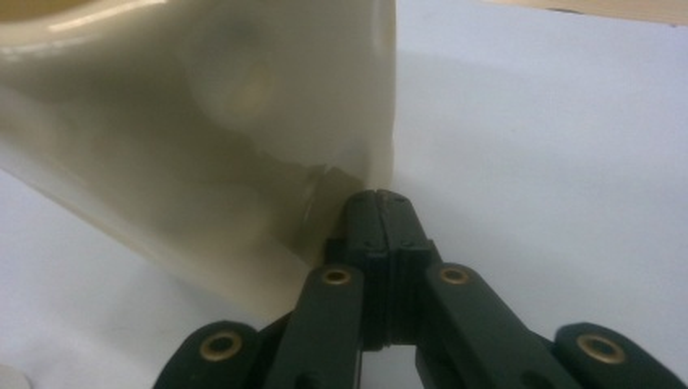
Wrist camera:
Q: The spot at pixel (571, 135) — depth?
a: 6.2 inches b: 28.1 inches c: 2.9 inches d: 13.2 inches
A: a
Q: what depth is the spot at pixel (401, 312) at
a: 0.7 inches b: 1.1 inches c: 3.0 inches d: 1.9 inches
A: c
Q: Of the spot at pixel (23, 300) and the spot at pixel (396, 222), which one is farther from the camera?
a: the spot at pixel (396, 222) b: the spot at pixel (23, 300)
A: b
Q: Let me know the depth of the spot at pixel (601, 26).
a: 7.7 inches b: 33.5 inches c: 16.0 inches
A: a
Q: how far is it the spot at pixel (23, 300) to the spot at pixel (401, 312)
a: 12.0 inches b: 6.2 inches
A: b
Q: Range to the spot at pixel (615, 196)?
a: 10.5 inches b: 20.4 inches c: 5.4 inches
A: c
